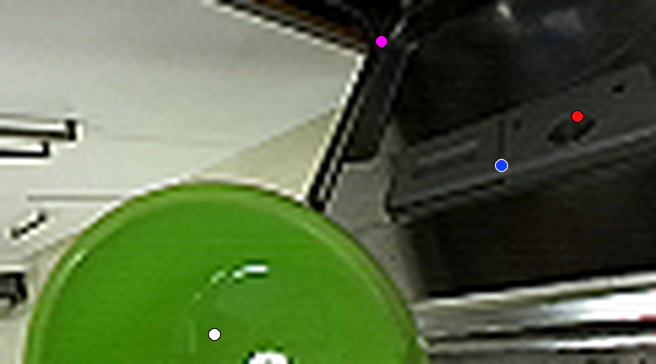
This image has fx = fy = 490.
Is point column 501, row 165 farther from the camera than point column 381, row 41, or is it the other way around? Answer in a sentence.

Of the pair point column 501, row 165 and point column 381, row 41, the one farther out is point column 381, row 41.

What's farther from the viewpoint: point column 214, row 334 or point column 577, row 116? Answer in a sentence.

Of point column 214, row 334 and point column 577, row 116, the one sitting further away is point column 577, row 116.

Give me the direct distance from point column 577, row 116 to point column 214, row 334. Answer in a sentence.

Measured point to point, point column 577, row 116 and point column 214, row 334 are 12 in apart.

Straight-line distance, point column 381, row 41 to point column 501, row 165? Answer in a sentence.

The straight-line distance between point column 381, row 41 and point column 501, row 165 is 19 in.

